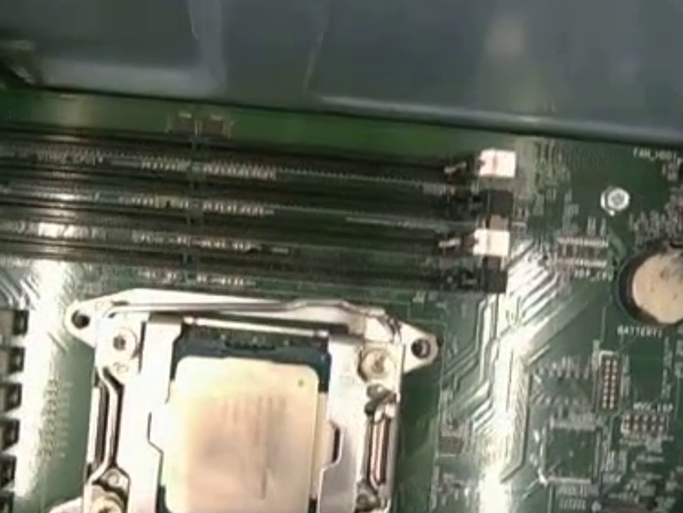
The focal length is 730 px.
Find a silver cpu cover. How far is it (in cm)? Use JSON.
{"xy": [247, 413], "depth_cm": 19.2}
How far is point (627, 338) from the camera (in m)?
0.203
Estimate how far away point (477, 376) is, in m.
0.202
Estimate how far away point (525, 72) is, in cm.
16.5
